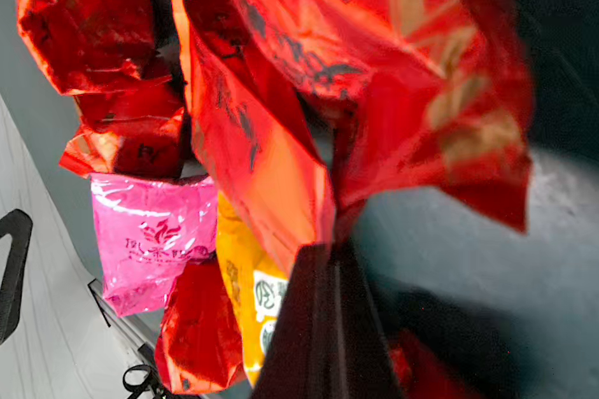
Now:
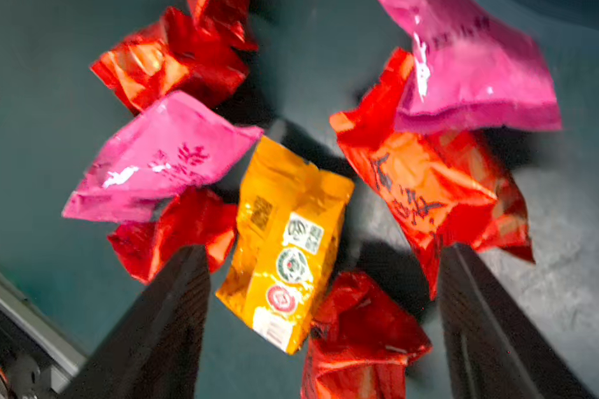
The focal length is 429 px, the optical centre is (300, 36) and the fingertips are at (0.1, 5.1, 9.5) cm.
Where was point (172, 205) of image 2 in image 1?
[171, 294]
